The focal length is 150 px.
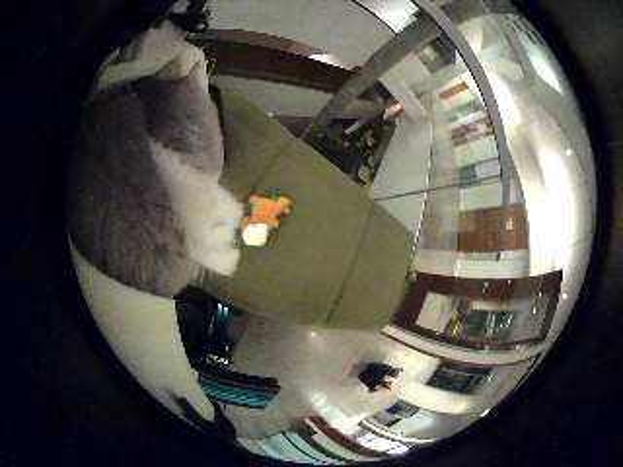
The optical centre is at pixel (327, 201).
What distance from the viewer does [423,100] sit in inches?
179.01

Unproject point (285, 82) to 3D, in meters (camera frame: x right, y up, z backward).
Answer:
(-1.315, 3.318, -3.413)

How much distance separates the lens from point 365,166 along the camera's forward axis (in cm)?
557.3

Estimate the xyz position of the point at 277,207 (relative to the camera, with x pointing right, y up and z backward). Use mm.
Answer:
(-178, -32, -472)

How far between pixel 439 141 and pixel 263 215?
4.33 metres

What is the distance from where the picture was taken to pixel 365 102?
5.10 m

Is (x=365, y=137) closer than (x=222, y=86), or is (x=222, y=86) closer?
(x=222, y=86)

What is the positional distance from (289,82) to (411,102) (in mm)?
3912

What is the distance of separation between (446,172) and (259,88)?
508.5cm

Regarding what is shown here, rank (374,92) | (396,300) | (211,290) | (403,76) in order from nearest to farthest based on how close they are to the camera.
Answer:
(211,290) < (396,300) < (403,76) < (374,92)

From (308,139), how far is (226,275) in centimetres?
521.1

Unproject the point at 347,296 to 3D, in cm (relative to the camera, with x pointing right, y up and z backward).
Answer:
(8.5, -50.1, -65.0)

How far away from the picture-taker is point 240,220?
0.47m

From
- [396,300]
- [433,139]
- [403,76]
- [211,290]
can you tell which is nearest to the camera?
[211,290]

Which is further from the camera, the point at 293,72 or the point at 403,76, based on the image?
the point at 403,76

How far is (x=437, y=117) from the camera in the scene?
12.169 feet

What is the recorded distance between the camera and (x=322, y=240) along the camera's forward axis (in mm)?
628

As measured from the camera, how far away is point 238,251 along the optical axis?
447mm

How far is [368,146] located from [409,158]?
8.482ft

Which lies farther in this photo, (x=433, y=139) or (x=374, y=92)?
(x=374, y=92)

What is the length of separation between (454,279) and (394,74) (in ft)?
17.41

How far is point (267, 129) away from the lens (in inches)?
22.29

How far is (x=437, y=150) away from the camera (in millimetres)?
2912
